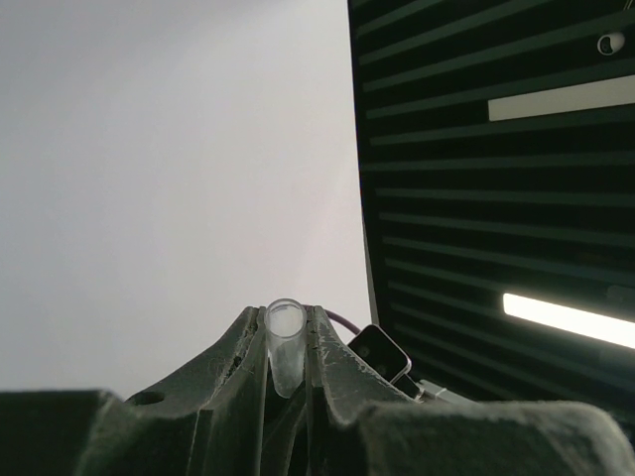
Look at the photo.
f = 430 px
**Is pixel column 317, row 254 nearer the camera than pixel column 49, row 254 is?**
no

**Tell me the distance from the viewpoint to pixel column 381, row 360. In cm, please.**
about 31.3cm

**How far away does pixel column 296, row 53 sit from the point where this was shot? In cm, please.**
about 75.2cm

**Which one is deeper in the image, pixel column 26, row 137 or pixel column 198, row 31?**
pixel column 198, row 31

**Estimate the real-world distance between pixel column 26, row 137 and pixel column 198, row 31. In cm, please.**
about 29.5cm

